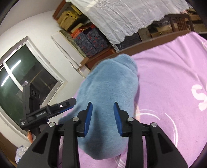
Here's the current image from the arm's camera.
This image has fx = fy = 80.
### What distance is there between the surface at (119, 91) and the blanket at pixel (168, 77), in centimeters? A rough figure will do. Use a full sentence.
The estimated distance from the blanket at pixel (168, 77) to the surface at (119, 91) is 16 cm.

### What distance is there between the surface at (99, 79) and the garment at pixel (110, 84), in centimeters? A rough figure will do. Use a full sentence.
The estimated distance from the garment at pixel (110, 84) to the surface at (99, 79) is 3 cm.

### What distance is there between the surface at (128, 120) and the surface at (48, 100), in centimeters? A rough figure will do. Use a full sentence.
The estimated distance from the surface at (48, 100) to the surface at (128, 120) is 128 cm.

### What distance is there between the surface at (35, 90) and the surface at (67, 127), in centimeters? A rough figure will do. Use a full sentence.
The estimated distance from the surface at (67, 127) to the surface at (35, 90) is 22 cm.

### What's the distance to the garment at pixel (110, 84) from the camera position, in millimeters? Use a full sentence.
The garment at pixel (110, 84) has a depth from the camera of 176 mm.

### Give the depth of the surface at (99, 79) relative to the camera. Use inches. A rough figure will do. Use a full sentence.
The camera is separated from the surface at (99, 79) by 8 in.

